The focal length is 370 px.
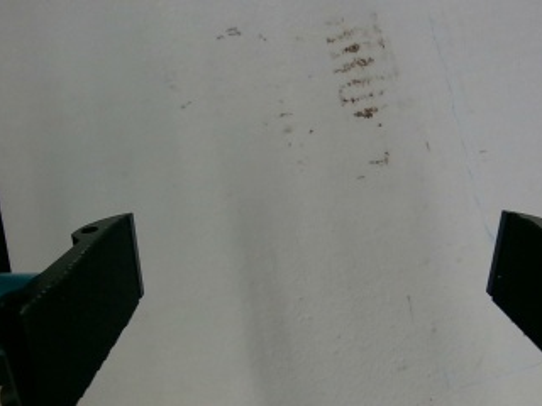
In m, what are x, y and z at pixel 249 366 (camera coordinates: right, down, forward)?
(-0.013, 0.102, 0.228)

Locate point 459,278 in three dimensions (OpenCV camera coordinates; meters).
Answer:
(0.125, 0.050, 0.241)

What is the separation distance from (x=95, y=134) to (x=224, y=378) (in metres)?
0.172

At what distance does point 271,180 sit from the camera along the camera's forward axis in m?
0.237

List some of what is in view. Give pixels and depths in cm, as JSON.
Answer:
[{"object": "stained sheet", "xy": [356, 76], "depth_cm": 24.6}]

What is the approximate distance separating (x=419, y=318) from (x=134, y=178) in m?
0.203

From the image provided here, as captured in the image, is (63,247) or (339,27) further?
(339,27)

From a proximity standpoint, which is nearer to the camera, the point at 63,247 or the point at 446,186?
the point at 63,247

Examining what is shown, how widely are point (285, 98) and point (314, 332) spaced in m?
0.152

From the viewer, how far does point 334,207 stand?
239 mm

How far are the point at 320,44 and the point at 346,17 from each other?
0.027 metres

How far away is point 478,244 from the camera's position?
244mm

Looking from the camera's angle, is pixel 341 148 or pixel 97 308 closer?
pixel 97 308

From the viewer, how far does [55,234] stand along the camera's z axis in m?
0.225

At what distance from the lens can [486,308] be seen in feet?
0.791

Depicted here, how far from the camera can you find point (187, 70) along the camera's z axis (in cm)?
23.9

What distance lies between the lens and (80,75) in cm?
23.4

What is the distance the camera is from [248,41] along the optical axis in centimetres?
24.3
